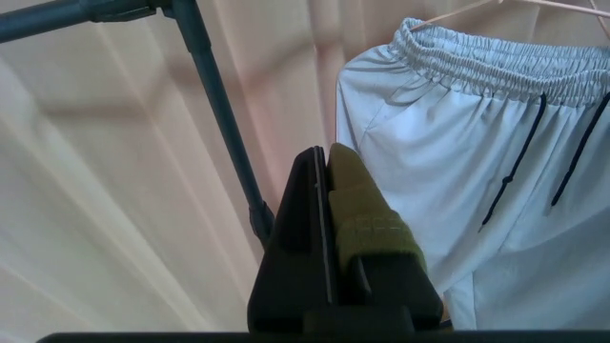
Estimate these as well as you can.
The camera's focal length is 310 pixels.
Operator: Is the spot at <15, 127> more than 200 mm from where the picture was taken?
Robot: yep
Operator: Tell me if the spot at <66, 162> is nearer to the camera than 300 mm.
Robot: nope
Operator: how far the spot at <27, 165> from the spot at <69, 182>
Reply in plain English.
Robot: The distance is about 52 mm.
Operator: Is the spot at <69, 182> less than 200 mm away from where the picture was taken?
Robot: nope
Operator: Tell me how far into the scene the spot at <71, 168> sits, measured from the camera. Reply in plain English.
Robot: I'd estimate 439 mm.
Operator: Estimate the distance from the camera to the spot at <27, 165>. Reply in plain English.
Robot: 418 mm, roughly.
